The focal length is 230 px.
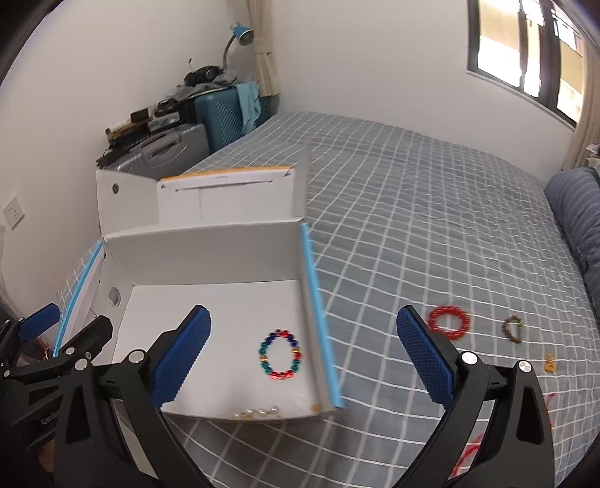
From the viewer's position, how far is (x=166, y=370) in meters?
0.062

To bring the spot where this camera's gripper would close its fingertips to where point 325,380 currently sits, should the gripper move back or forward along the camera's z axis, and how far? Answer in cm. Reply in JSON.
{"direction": "forward", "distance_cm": 4.1}

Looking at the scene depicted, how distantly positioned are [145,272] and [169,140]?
609 millimetres

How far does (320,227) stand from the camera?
48.5cm

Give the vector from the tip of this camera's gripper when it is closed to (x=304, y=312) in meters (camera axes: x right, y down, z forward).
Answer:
(-0.003, 0.062, 0.199)

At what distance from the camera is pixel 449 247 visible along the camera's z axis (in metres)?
0.442

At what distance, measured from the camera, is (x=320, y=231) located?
0.474 meters

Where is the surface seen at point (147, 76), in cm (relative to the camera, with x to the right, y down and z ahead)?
(-68.8, -72.6, 61.6)

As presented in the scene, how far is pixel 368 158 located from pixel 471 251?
1.631 ft

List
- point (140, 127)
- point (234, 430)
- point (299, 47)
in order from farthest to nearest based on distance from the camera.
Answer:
point (299, 47)
point (140, 127)
point (234, 430)

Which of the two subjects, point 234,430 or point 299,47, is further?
point 299,47

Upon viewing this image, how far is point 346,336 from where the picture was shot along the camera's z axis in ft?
0.969

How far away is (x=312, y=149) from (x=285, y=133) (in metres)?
0.204

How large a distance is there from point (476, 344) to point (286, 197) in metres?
0.473

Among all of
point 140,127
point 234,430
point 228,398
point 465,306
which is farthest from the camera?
point 140,127

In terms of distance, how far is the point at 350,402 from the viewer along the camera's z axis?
22.8 centimetres

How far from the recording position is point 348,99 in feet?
3.175

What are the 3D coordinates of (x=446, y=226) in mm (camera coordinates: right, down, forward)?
(348, -45, 499)

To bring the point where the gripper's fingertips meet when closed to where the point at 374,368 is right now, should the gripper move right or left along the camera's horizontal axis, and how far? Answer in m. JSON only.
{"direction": "right", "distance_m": 0.088}

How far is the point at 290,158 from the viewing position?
776mm

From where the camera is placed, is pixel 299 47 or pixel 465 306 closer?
pixel 465 306

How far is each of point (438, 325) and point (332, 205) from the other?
0.359 meters

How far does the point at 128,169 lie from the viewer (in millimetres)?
554

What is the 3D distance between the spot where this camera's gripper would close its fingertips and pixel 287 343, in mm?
188

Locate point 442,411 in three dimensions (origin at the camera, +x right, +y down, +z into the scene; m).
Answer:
(0.177, 0.216, 0.202)

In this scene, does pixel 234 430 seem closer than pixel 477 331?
Yes

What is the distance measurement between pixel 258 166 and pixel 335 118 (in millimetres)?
541
